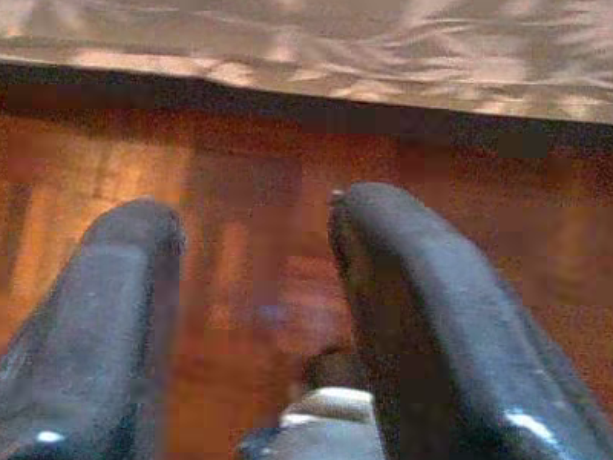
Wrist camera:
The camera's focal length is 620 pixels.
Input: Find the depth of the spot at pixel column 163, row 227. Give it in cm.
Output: Roughly 8.4 centimeters.
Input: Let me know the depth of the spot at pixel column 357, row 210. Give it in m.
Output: 0.093 meters, roughly.
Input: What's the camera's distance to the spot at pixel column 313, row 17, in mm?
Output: The camera is 424 millimeters from the spot at pixel column 313, row 17.
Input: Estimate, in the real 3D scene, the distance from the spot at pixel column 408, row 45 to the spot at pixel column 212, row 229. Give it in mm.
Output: Approximately 337 millimeters.
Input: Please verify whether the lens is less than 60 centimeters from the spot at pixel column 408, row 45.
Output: yes
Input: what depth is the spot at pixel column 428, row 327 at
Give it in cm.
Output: The depth is 6.6 centimeters.
